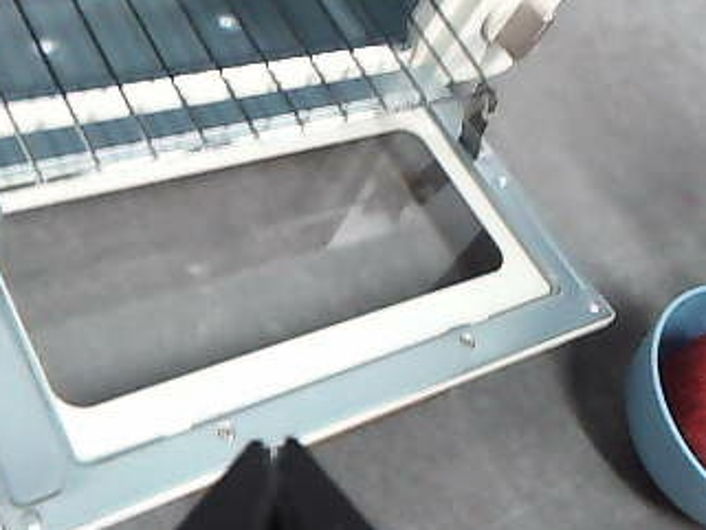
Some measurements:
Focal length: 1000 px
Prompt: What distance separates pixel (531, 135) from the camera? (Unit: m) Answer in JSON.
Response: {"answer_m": 0.61}

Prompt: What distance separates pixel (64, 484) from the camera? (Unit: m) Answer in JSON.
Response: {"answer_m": 0.33}

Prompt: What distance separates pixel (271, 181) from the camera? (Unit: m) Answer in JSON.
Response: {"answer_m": 0.50}

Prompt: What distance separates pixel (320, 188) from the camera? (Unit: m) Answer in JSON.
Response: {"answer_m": 0.51}

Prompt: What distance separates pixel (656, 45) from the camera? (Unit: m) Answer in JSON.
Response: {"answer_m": 0.72}

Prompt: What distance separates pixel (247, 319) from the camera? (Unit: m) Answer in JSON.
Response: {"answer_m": 0.45}

